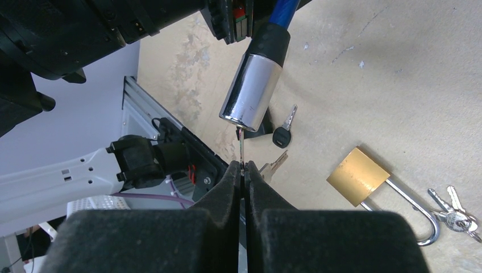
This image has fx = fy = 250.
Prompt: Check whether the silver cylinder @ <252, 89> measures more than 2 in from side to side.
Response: Nope

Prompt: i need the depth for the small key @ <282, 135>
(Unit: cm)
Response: 34.1 cm

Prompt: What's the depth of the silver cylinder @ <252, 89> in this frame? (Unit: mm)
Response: 134 mm

